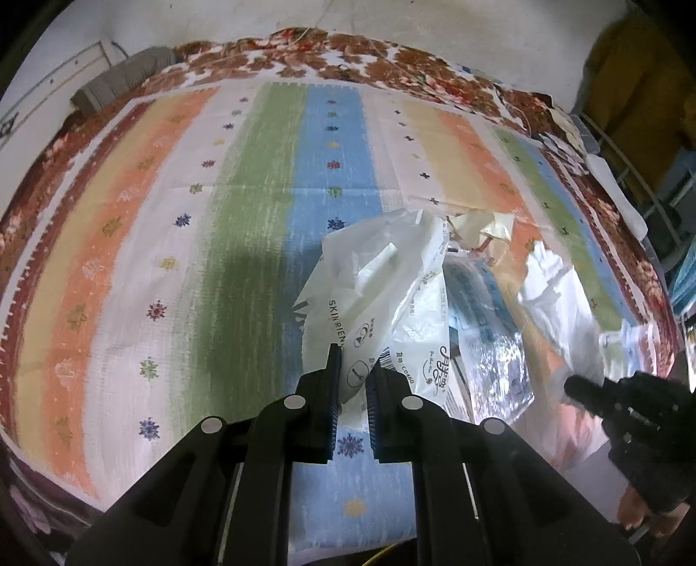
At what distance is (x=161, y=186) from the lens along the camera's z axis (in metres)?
0.29

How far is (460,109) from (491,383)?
759 millimetres

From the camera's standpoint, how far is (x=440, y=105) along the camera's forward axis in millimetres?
586

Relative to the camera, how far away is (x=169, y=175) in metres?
0.30

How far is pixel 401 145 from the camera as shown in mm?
420

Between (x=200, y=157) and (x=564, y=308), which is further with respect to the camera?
(x=200, y=157)

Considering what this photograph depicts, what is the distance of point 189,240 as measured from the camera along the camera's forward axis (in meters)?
0.26

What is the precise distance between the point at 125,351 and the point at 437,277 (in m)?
0.29

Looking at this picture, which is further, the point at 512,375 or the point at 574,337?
the point at 512,375

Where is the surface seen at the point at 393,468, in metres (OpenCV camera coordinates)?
(0.037, 0.158, 0.194)

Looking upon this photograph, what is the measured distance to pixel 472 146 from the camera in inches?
19.50

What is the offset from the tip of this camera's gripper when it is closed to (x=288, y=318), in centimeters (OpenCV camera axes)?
(-5.9, -0.6, 11.5)

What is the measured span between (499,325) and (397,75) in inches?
31.38

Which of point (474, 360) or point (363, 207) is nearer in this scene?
point (474, 360)

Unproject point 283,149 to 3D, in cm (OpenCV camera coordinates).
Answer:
(-10.5, -21.2, 36.2)

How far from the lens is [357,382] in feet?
0.33

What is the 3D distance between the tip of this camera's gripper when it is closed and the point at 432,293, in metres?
0.05

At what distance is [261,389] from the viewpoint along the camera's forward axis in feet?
0.69

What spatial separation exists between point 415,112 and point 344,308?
0.60 metres

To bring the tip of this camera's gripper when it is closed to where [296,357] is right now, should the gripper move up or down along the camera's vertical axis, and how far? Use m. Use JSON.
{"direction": "down", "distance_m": 0.027}

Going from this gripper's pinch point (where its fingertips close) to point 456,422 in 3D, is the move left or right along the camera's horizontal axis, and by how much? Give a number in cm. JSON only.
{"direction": "right", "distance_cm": 3.2}

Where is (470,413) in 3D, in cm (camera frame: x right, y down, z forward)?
(10.4, 11.0, 19.8)

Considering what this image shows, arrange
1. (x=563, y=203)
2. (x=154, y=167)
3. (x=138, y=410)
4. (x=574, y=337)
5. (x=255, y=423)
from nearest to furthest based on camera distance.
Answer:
1. (x=255, y=423)
2. (x=574, y=337)
3. (x=138, y=410)
4. (x=154, y=167)
5. (x=563, y=203)

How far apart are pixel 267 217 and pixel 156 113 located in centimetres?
47.6

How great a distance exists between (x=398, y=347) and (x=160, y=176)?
407 mm

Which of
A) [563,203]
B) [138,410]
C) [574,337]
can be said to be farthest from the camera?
[563,203]

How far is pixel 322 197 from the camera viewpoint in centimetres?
32.6
